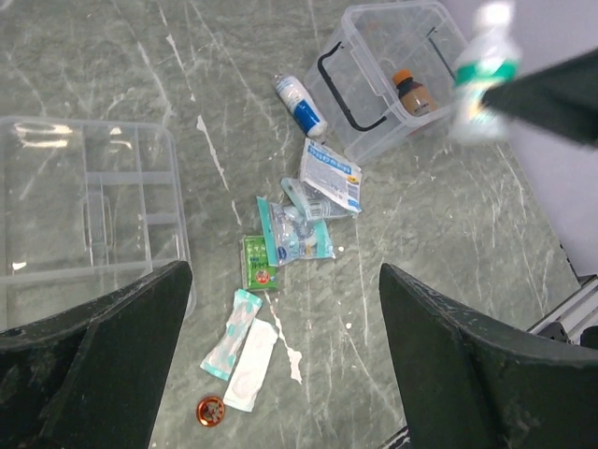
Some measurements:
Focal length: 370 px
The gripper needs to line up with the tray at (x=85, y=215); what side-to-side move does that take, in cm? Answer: 20.7 centimeters to the left.
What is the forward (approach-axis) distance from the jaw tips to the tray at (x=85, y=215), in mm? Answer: 149 millimeters.
